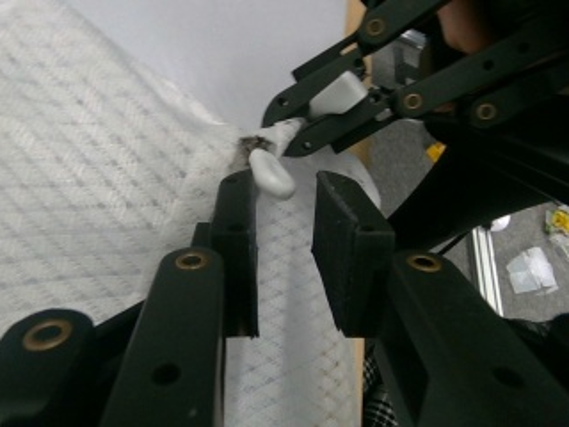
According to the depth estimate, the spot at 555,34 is 144 mm from the camera.
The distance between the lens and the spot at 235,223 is 84 mm.
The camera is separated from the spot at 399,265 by 76 mm.
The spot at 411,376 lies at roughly 71 mm from the camera.
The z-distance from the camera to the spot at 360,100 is 165 mm.
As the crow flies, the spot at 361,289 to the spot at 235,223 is 30 mm.
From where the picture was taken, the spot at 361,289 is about 83 mm away.
